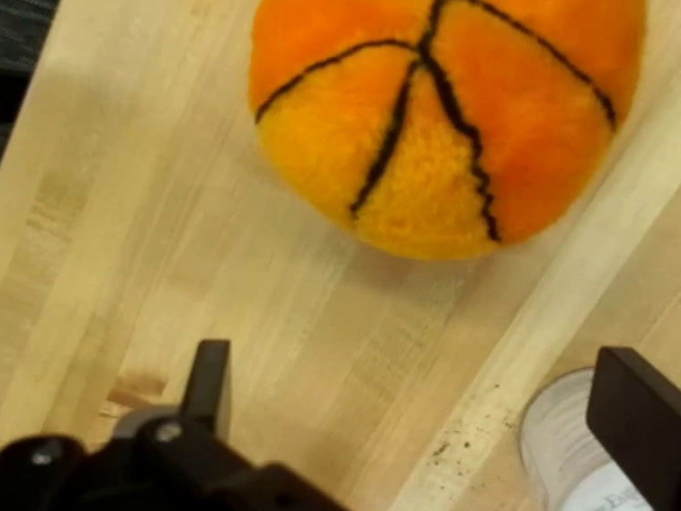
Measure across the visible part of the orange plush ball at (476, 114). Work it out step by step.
True size ≈ 12.4 cm
Edges: (255, 114), (626, 114)
Size in the image = 626 − 255 = 371 px
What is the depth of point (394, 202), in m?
0.216
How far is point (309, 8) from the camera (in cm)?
20.4
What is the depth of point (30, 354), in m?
0.364
